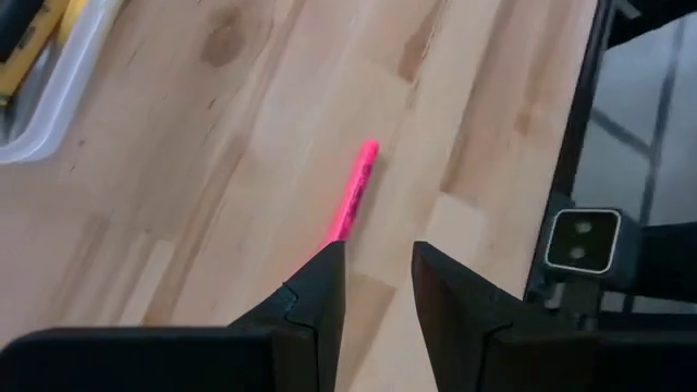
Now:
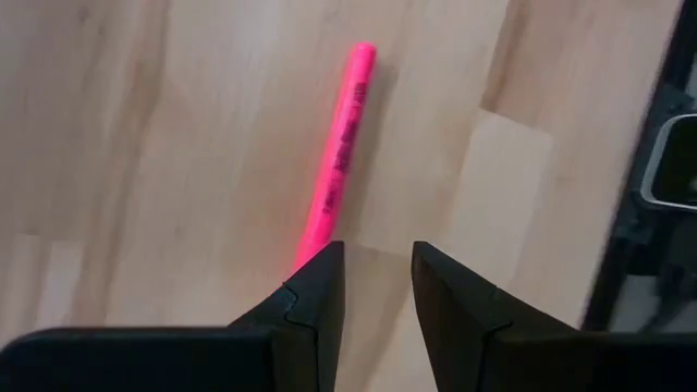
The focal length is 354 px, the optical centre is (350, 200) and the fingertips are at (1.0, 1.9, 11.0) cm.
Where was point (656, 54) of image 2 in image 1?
[551, 170]
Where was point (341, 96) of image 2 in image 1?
[354, 171]
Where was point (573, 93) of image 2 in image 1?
[499, 187]
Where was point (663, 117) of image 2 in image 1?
[556, 211]
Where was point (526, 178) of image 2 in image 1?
[468, 241]
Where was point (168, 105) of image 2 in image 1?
[248, 163]
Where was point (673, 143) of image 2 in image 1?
[560, 227]
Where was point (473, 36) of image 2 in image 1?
[437, 144]
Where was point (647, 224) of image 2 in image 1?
[548, 283]
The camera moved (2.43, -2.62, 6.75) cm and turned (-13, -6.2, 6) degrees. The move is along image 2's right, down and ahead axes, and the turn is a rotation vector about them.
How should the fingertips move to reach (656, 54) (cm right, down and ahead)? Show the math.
In image 1: (551, 170)
Lens distortion: small
With the camera's turn undone = (551, 170) rotated by (13, 6.2, -6) degrees = (609, 54)
Disparity in x = 609 − 656 = -47 px
Pixels from centre = 609 − 350 = 259 px
Depth = (focal length × move right − pixels from centre × move ahead) ÷ disparity = (354 × 2.43 − 259 × 6.75) ÷ (-47) = (860.22 − 1748.25) ÷ (-47) = -888.03 ÷ (-47) = 18.9 cm
Right of the camera ≈ 16.5 cm
Down from the camera ≈ -7.9 cm
From the fingertips = (right, down, depth) − fingertips = (16.5, -7.9, 18.9) − (1.0, 1.9, 11.0) = (15.5, -9.8, 7.9) cm
Is that point where the fingertips would close? no
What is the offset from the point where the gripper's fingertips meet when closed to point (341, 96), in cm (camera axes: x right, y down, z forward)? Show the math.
In image 1: (354, 171)
Lens distortion: small
With the camera's turn undone = (354, 171) rotated by (13, 6.2, -6) degrees = (386, 84)
Disparity in x = 386 − 341 = 45 px
Pixels from centre = 386 − 350 = 36 px
Depth = (focal length × move right − pixels from centre × move ahead) ÷ disparity = (354 × 2.43 − 36 × 6.75) ÷ 45 = (860.22 − 243) ÷ 45 = 617.22 ÷ 45 = 13.7 cm
Right of the camera = (x − centre x) × depth ÷ focal length = (341 − 350) × 13.7 ÷ 354 = -0.3 cm
Down from the camera = (y − centre y) × depth ÷ focal length = (96 − 200) × 13.7 ÷ 354 = -4.0 cm
From the fingertips = (right, down, depth) − fingertips = (-0.3, -4.0, 13.7) − (1.0, 1.9, 11.0) = (-1.3, -5.9, 2.7) cm
Is that point where the fingertips would close? no
